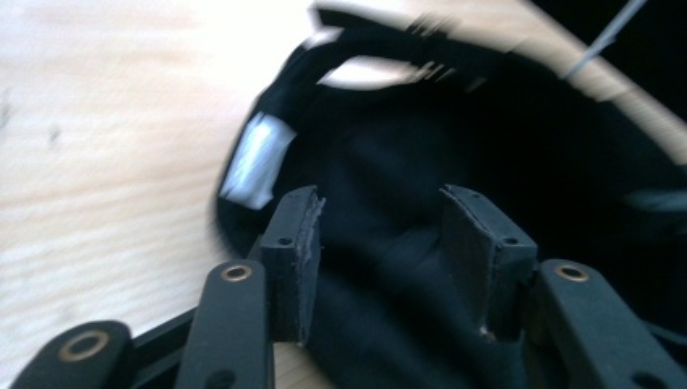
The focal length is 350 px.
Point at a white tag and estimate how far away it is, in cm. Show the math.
Location: (268, 135)
Edge pixels: (241, 205), (275, 119)
Size in pixels = sqrt((275 - 241)^2 + (205 - 119)^2) = 92 px
Actual size ≈ 3.4 cm
Depth = focal length * actual size / size in pixels = 350 * 3.4 / 92 = 12.9 cm
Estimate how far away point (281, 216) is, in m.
0.086
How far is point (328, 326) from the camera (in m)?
0.153
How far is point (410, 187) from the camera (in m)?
0.193
